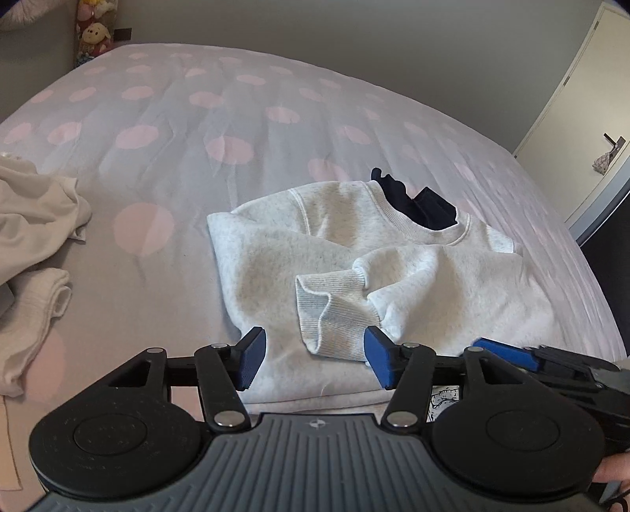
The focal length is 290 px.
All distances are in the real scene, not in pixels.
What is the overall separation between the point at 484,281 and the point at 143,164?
45.5 centimetres

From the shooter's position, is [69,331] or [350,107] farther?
[350,107]

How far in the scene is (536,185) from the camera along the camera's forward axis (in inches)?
35.94

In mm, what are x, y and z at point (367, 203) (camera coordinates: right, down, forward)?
(59, -69, 334)

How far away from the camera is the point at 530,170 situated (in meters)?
1.751

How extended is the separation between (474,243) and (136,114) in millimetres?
564

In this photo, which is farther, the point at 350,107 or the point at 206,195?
the point at 350,107

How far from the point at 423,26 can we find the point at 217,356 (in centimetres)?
192.0

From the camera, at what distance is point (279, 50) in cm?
133.5

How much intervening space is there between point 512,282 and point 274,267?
341 mm

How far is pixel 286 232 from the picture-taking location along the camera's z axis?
261mm

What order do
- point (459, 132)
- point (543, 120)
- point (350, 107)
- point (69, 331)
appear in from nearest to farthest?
point (69, 331) < point (350, 107) < point (459, 132) < point (543, 120)

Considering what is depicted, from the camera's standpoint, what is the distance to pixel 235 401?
6.8cm

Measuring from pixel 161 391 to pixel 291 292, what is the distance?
181 mm

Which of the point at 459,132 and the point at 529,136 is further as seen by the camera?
the point at 529,136

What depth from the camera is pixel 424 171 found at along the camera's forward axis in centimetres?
52.5

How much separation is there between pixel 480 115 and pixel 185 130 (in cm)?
205.5

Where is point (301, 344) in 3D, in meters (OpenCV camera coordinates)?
(-0.011, 0.061, 0.211)

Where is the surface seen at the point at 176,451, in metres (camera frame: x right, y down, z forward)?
(-0.029, 0.039, 0.046)

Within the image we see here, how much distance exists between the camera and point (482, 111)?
163.1 centimetres

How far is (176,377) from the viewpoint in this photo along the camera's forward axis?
0.084m

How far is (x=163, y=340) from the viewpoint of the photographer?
0.205m

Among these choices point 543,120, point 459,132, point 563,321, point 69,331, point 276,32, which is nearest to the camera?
point 69,331
